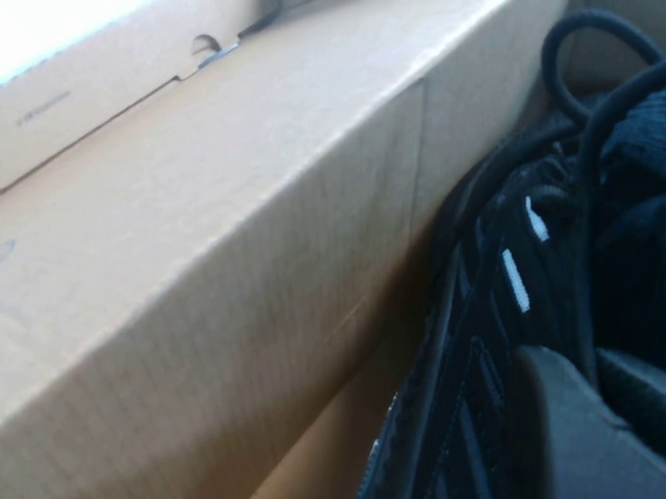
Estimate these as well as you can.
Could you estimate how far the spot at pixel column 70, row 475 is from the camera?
5.6 in
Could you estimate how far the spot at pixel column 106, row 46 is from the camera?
13.1 in
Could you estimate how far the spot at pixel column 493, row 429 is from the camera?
5.7 in
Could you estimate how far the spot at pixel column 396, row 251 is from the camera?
9.2 in
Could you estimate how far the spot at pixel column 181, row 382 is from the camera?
6.4 in
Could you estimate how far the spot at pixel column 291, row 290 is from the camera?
7.3 in
